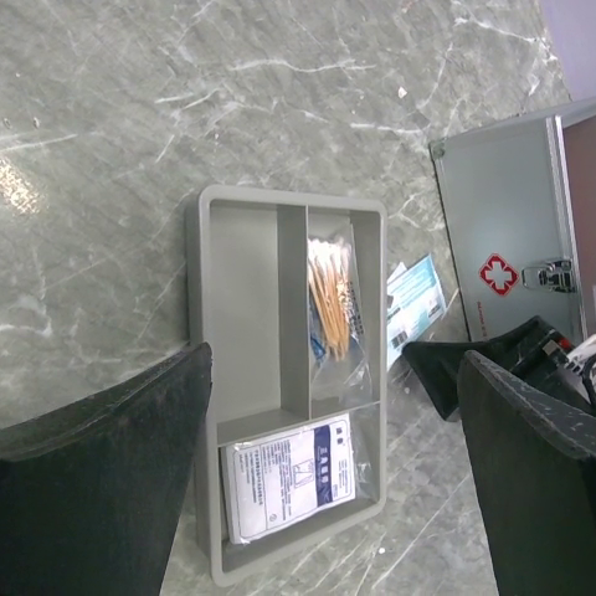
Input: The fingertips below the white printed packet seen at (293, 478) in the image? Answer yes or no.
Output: No.
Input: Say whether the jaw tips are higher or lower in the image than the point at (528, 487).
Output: Higher.
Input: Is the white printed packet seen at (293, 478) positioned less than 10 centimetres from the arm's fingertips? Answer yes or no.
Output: No.
